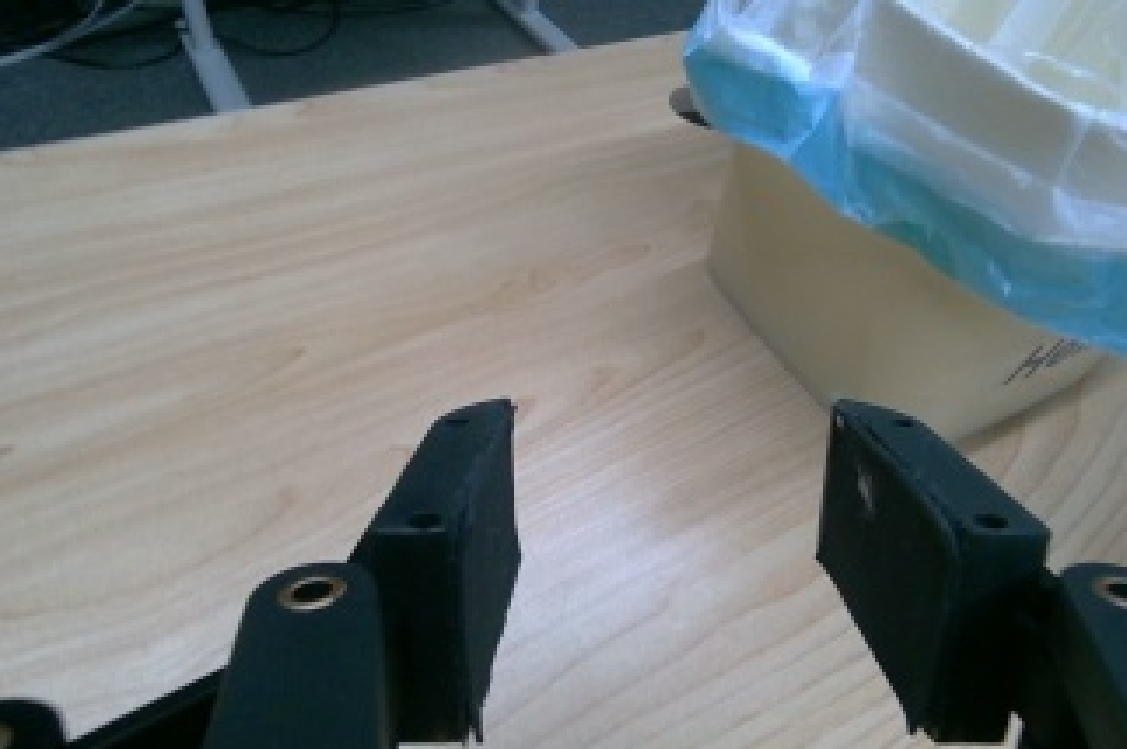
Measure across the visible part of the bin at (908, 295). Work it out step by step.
True size ≈ 14.5 cm
Edges: (714, 232), (1018, 412)
Size in pixels = √((1018 - 714)² + (412 - 232)²) = 353 px
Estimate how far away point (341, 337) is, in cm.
30.2
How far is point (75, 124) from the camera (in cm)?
139.5
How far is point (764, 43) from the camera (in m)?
0.23
